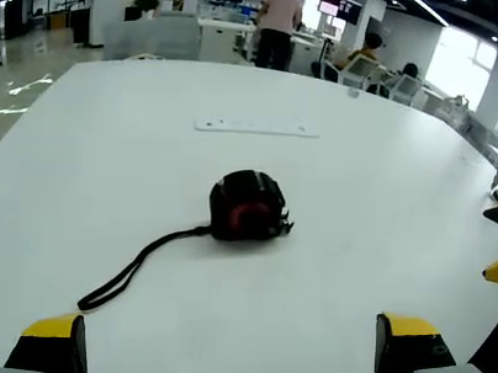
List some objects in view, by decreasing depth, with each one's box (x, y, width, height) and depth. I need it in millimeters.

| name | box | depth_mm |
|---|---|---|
| white office chair | [390, 74, 33, 32] | 3100 |
| white office chair | [338, 54, 42, 36] | 2779 |
| black tape measure | [78, 170, 215, 141] | 284 |

